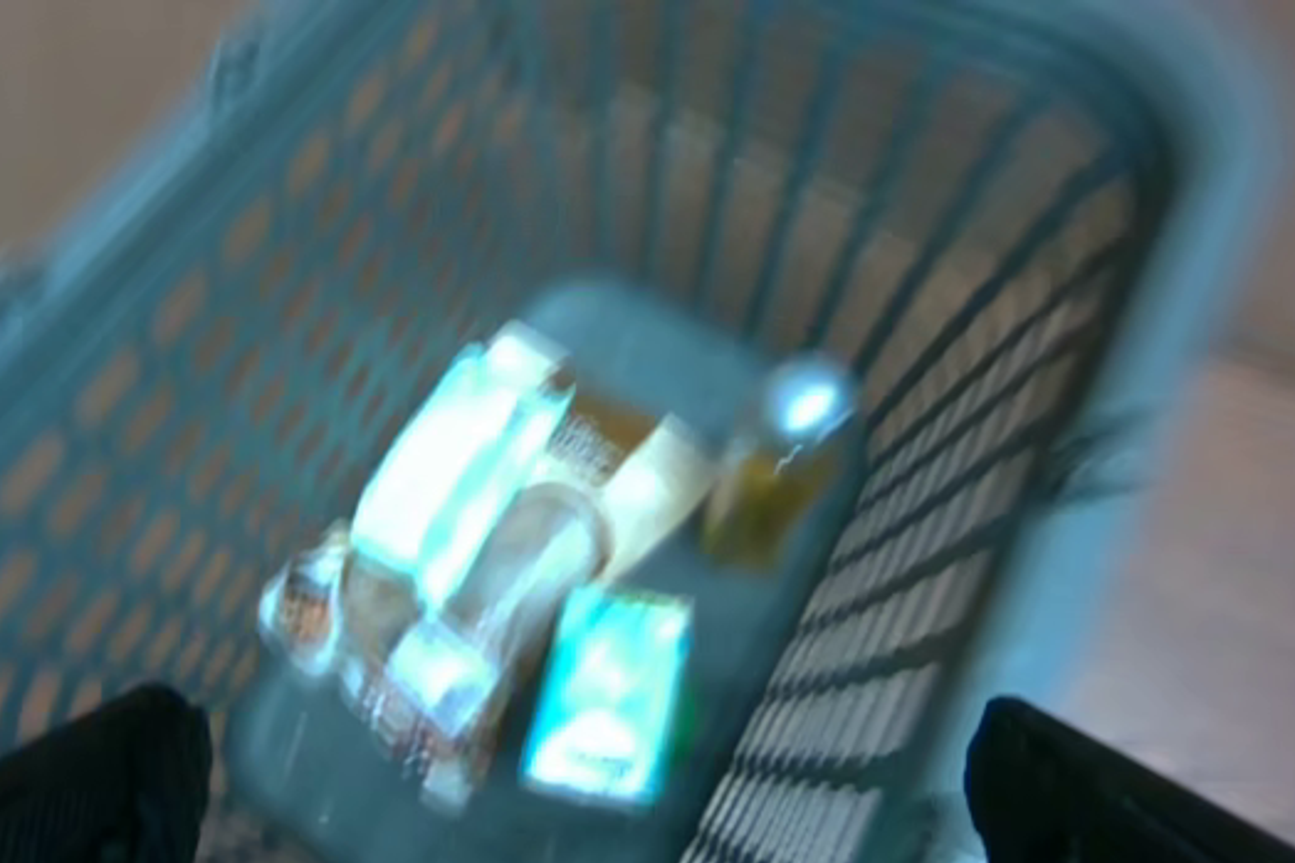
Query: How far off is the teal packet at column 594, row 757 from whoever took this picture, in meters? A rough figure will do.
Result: 0.30
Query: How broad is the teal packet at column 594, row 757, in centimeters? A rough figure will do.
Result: 5
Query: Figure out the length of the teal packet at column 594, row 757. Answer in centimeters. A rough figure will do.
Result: 8
